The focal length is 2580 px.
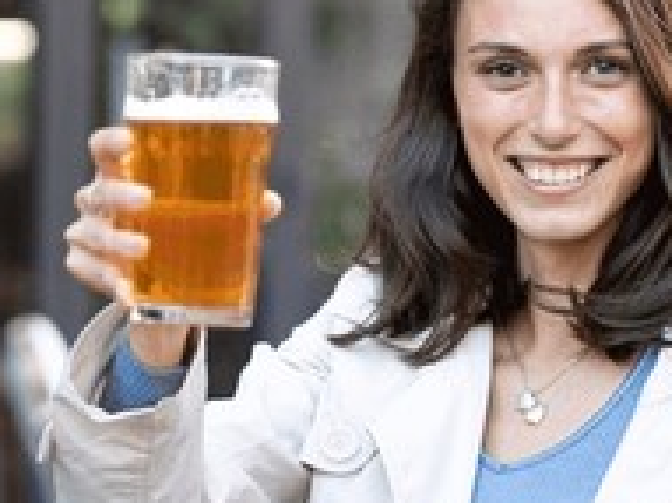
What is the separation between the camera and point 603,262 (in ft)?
8.26

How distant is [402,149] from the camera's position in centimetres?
269

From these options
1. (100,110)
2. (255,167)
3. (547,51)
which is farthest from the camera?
(100,110)

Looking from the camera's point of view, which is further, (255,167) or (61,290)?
(61,290)

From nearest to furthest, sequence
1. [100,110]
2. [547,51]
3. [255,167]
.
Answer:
[255,167], [547,51], [100,110]

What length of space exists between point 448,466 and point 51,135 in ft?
10.1

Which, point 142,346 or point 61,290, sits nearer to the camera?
point 142,346

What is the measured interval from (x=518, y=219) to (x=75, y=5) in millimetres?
2980

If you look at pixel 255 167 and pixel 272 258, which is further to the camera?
pixel 272 258

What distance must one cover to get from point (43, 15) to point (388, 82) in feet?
2.85

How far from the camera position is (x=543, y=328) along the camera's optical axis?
2.54m

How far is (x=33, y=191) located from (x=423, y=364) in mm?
3047

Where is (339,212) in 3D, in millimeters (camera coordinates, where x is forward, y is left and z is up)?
(5653, -8, 85)

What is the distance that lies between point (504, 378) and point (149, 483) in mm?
379

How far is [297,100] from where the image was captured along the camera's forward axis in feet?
18.3

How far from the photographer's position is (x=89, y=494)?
235 centimetres

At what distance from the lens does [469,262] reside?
2590mm

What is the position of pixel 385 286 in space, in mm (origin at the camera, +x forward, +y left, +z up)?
(2631, -50, -36)

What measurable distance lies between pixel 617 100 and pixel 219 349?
10.1ft

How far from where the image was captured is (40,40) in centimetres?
534

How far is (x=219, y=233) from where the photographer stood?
208cm

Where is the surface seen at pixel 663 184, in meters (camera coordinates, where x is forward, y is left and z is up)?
(2.53, -0.32, 0.07)

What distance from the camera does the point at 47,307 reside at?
5443 millimetres
